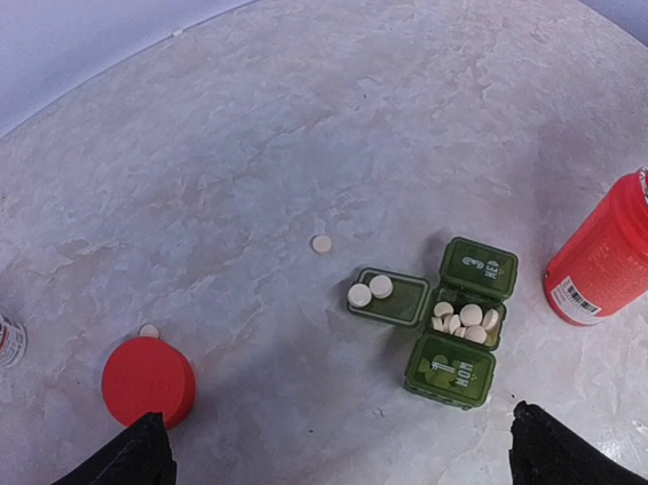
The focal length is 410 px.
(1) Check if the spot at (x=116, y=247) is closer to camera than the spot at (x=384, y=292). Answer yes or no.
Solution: no
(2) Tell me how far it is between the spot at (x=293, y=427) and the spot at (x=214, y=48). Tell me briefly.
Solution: About 13.5 inches.
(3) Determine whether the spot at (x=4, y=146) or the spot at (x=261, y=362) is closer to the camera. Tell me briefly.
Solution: The spot at (x=261, y=362), by the look of it.
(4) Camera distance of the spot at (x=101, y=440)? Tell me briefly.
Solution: 7.4 inches or so.
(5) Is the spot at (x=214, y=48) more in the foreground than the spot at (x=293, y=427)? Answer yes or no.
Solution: no
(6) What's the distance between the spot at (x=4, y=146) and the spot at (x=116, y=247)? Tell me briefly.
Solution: Estimated: 8.8 inches.
